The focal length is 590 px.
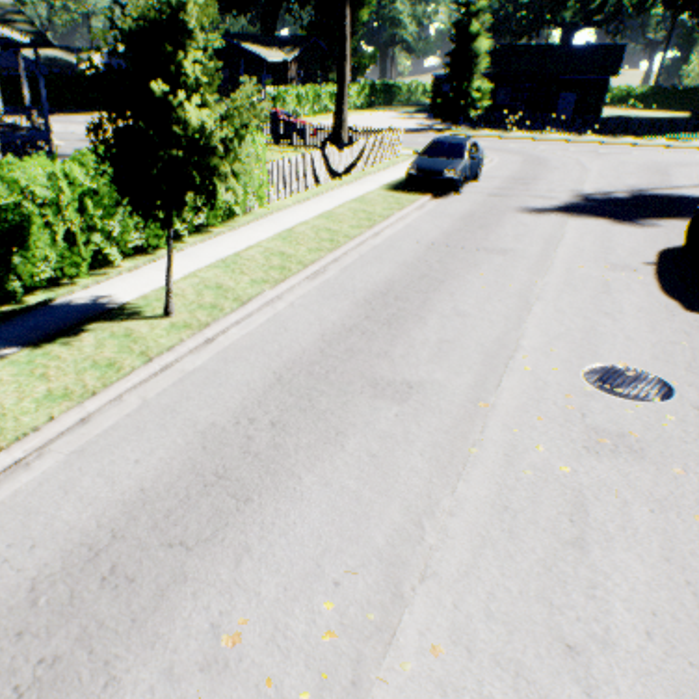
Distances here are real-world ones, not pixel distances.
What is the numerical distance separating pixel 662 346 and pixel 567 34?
77998 mm

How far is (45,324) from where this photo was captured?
9.26 meters

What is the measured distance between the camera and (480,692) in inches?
162

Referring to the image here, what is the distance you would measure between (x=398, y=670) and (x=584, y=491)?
3124mm

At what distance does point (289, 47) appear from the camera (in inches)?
2505

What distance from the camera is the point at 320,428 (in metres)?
7.15

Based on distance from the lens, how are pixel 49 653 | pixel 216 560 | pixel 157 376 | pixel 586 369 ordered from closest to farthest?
1. pixel 49 653
2. pixel 216 560
3. pixel 157 376
4. pixel 586 369

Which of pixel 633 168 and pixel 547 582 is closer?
pixel 547 582

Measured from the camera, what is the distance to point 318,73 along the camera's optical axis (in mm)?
71552

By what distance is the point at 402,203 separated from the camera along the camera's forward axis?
19.6m

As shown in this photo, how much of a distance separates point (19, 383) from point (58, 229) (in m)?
4.53

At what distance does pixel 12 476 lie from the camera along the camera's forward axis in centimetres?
582

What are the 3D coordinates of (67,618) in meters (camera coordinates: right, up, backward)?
(-2.22, -2.11, -4.29)

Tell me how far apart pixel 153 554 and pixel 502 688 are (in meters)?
2.99

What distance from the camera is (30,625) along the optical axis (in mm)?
4183

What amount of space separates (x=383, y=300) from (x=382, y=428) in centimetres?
465

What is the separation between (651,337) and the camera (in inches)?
414

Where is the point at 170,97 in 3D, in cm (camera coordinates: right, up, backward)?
(-251, 345, -828)

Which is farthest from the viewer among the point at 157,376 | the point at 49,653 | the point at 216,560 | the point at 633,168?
the point at 633,168

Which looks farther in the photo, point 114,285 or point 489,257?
point 489,257

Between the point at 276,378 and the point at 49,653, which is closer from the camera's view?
the point at 49,653

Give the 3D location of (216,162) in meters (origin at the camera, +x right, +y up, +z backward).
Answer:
(-2.05, 2.80, -9.10)

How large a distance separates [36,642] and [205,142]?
7.13 metres
